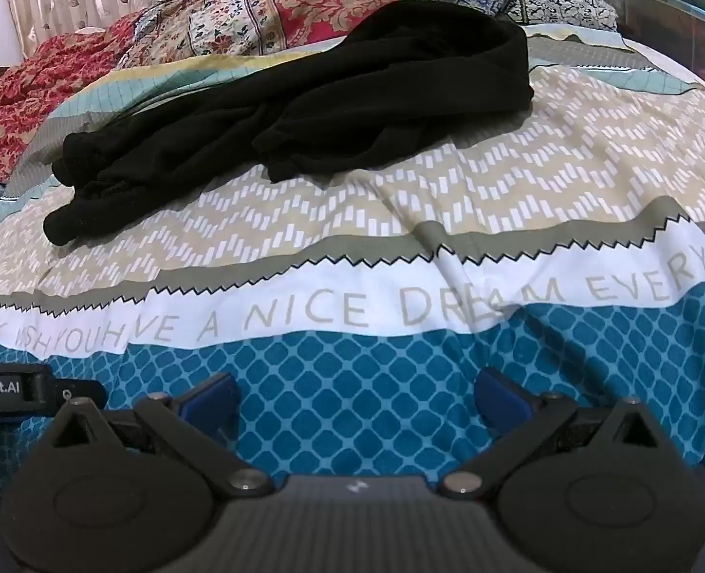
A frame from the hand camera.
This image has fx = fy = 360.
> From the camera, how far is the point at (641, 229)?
It's roughly 0.161 m from the lens.
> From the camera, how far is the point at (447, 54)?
It's roughly 0.263 m from the lens.
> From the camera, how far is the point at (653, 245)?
It's roughly 0.152 m from the lens.
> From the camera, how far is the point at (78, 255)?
It's roughly 0.281 m from the lens.
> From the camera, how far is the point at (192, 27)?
It's roughly 0.538 m from the lens.
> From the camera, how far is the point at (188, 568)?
It's roughly 0.034 m from the lens.
